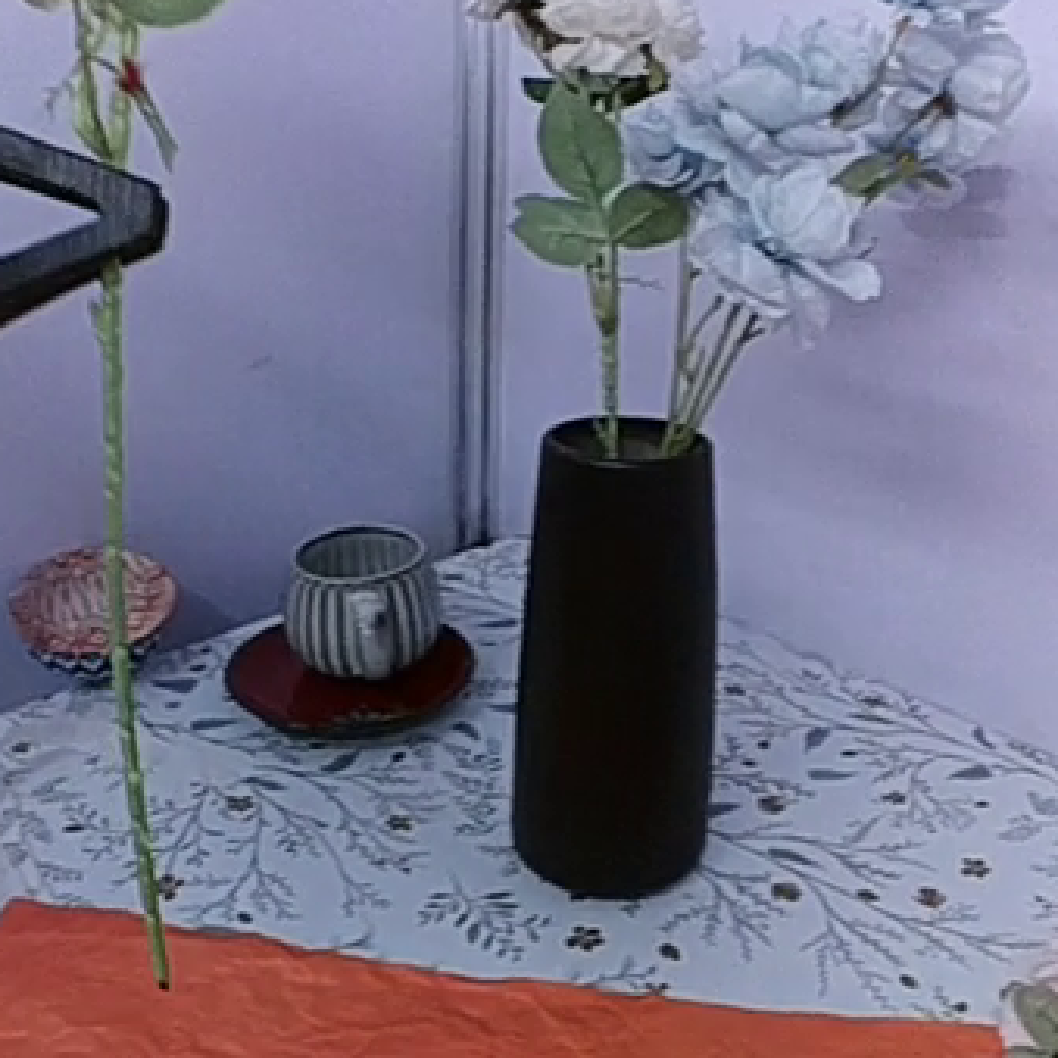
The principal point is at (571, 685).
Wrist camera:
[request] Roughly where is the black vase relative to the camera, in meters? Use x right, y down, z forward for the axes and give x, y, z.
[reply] (0.020, 0.003, 0.450)
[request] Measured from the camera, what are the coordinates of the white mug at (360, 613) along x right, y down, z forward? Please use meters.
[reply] (-0.120, -0.041, 0.603)
